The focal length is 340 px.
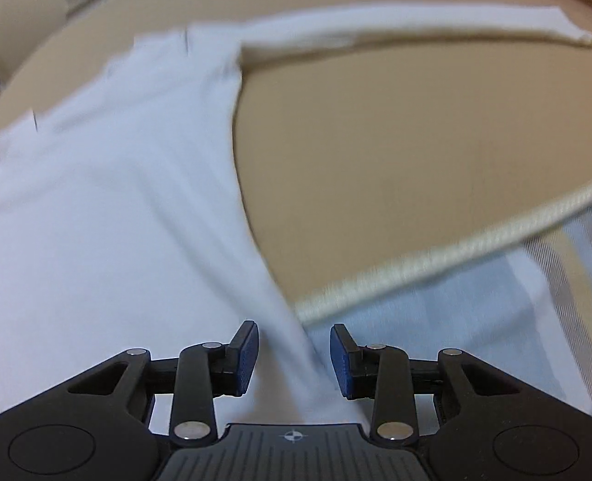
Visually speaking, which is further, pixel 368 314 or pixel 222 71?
pixel 222 71

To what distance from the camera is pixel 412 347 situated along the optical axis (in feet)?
0.47

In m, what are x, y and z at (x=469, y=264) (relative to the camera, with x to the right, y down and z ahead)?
(0.085, 0.012, 0.155)

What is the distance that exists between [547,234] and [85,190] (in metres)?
0.34

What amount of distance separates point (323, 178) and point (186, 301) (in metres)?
0.11

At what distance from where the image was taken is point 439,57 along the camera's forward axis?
25.8 centimetres

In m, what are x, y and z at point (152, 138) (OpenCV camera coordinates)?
(-0.119, -0.085, 0.263)

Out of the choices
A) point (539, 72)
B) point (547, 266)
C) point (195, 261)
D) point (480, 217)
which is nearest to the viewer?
point (547, 266)

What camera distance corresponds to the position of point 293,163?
22.0 centimetres

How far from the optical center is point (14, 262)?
245mm

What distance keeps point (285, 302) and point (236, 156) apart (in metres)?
0.12

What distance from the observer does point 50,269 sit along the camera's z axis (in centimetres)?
22.6

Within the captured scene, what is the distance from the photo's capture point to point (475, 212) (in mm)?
171

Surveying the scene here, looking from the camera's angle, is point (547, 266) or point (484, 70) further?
point (484, 70)

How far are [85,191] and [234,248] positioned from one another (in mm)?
168

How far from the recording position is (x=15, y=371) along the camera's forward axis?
0.612 feet

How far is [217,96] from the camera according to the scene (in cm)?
27.0
